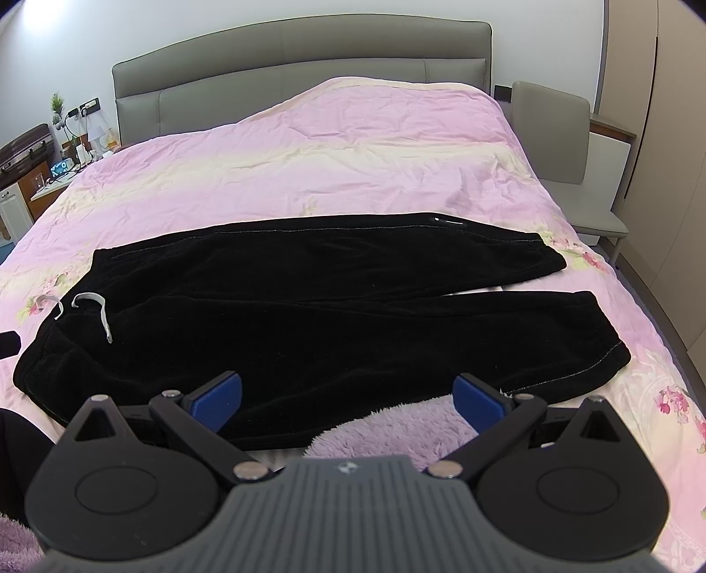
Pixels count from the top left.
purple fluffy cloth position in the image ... (397, 428)
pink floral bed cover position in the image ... (353, 168)
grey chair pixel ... (569, 146)
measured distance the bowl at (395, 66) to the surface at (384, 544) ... Bowl not found
